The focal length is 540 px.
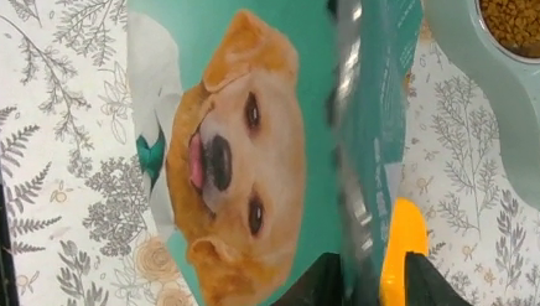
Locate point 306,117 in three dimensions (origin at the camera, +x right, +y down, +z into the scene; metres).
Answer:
(0.012, -0.011, 0.170)

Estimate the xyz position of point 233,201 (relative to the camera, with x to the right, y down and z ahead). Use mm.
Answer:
(-13, 19, 212)

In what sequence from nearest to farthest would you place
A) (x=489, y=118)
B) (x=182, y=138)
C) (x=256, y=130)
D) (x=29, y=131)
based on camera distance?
(x=256, y=130)
(x=182, y=138)
(x=29, y=131)
(x=489, y=118)

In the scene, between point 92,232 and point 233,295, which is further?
point 92,232

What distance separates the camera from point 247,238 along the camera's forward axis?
0.202 meters

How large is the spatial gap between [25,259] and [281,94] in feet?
1.155

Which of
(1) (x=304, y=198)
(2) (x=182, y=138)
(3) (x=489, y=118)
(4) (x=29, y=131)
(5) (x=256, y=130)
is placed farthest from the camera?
(3) (x=489, y=118)

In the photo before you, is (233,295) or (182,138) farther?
(182,138)

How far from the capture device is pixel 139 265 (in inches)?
18.56

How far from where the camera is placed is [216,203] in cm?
22.3

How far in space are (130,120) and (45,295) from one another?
0.513ft

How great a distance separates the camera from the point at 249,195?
0.201m

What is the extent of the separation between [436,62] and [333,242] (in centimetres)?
38.1

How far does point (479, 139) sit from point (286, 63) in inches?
14.92

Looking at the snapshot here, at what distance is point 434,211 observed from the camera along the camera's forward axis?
1.656 feet

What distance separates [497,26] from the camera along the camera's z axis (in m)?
0.468

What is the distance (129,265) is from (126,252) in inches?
0.47

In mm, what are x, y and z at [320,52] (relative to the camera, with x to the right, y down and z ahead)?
(16, -30, 165)

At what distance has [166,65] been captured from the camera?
269 mm

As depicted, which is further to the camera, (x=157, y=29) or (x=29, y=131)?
(x=29, y=131)

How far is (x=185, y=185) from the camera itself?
24.9cm

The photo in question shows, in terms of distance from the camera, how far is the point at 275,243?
0.185 m

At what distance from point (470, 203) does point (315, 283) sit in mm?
441
